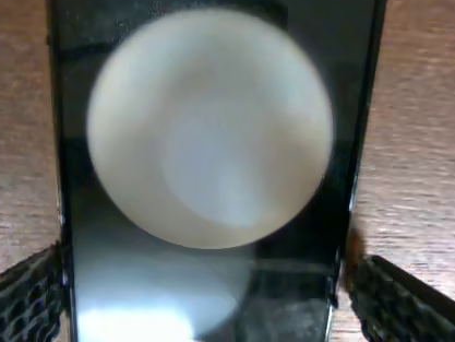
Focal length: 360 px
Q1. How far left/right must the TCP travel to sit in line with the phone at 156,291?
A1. left: 1.6 cm

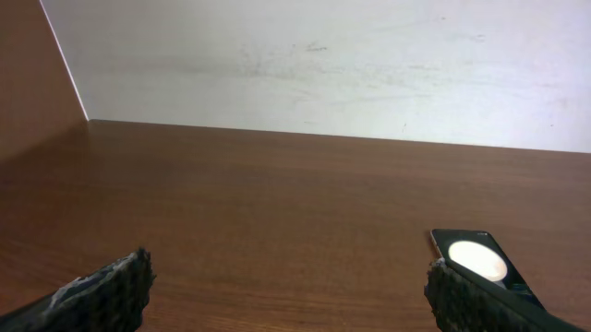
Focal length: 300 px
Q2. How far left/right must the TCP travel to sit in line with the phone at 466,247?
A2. right: 19.4 cm

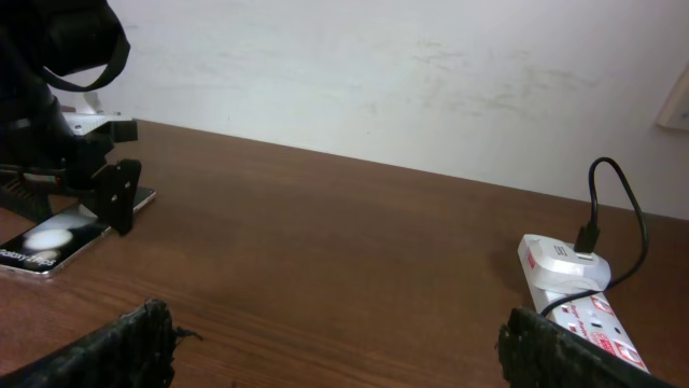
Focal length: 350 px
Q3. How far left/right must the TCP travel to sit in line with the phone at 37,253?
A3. left: 29.8 cm

